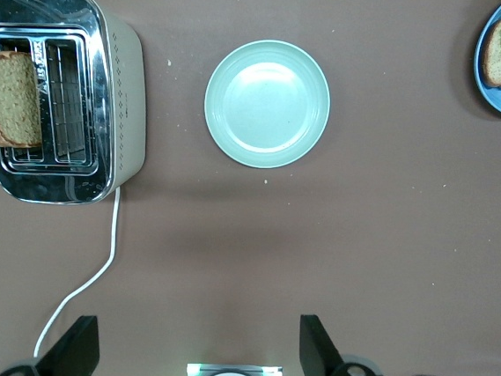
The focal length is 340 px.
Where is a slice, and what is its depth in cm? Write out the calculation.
Position in the image: (3, 75)
Edge pixels: (2, 52), (8, 146)
Size in the image = sqrt((8 - 2)**2 + (146 - 52)**2) = 94 px
True size ~ 10.0 cm
Depth = focal length * true size / size in the image = 340 * 10.0 / 94 = 36.2 cm
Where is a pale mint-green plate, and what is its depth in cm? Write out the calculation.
Position in the image: (267, 106)
Edge pixels: (267, 40), (267, 167)
Size in the image = 167 - 40 = 127 px
True size ~ 19.8 cm
Depth = focal length * true size / size in the image = 340 * 19.8 / 127 = 53.0 cm
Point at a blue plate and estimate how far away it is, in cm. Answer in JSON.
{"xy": [488, 92], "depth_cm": 54.2}
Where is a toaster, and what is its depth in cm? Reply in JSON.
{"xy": [87, 56], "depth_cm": 38.1}
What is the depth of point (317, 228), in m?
0.621
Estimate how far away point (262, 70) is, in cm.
54.4
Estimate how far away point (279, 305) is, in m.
0.664
